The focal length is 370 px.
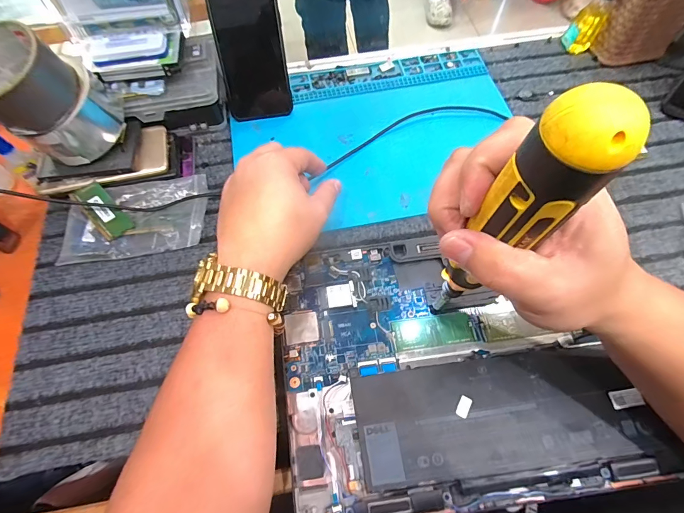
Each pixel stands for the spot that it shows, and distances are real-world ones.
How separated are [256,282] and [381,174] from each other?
0.22 meters

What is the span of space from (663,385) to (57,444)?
454 millimetres

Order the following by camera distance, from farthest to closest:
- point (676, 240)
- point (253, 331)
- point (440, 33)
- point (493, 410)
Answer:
point (440, 33), point (676, 240), point (493, 410), point (253, 331)

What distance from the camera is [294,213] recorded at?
0.29m

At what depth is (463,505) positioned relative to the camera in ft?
0.89

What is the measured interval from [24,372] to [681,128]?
2.516 ft

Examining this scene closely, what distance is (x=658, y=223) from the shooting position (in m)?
0.40

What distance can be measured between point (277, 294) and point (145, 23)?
34.6 centimetres

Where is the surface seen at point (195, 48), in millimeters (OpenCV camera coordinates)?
(-173, -244, 435)

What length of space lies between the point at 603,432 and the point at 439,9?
7.053 ft

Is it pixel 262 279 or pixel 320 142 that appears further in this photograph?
pixel 320 142

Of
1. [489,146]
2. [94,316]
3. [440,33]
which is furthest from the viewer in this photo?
[440,33]

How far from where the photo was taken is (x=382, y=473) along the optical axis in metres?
0.27

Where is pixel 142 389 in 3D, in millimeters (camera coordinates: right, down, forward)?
(-180, 120, 320)

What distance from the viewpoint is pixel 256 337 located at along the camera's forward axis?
264mm

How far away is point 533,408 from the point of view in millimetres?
292

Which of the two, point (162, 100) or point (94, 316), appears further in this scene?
point (162, 100)

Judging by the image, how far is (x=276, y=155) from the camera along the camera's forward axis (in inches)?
12.09

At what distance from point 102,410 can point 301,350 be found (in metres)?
0.18

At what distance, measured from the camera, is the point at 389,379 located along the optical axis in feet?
1.00

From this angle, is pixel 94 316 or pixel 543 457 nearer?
pixel 543 457

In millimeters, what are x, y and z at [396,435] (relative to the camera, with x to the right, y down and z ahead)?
(42, 142, 284)

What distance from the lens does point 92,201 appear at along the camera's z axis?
378 millimetres
